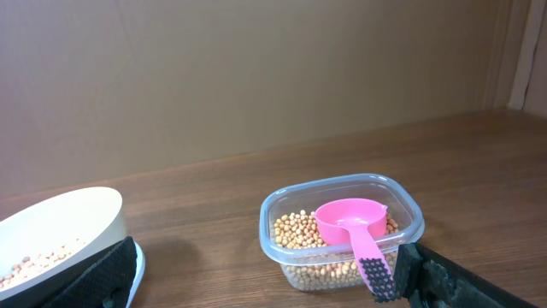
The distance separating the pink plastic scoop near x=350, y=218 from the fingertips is 244 millimeters.
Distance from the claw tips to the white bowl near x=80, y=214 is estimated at 382 millimeters.
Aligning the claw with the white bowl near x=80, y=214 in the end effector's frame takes 260 millimeters left and 159 millimeters down.
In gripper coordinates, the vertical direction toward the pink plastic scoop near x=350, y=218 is down.
